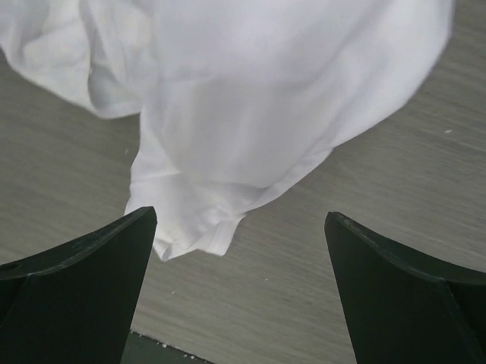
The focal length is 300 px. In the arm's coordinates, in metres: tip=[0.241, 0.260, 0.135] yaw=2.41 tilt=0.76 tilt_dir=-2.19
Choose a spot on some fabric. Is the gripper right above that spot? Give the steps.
Fabric: at (247, 89)
Going straight down, the gripper lands at: (252, 190)
Error right in the picture ≈ -0.002 m
Error up in the picture ≈ 0.076 m
Picture right, in the arm's axes = (cos(yaw), sin(yaw)) = (cos(2.41), sin(2.41)) = (-0.744, 0.668)
Picture up, in the arm's axes = (-sin(yaw), cos(yaw)) = (-0.668, -0.744)
Move = error right × picture right + error up × picture up = -0.002 × (-0.744, 0.668) + 0.076 × (-0.668, -0.744) = (-0.049, -0.058) m
New position = tip + move = (0.241, 0.260) + (-0.049, -0.058) = (0.192, 0.202) m
Length of the move = √((-0.049)² + (-0.058)²) = 0.076 m
Lined up (within 0.02 m)? 0.076 ≥ 0.02, so no
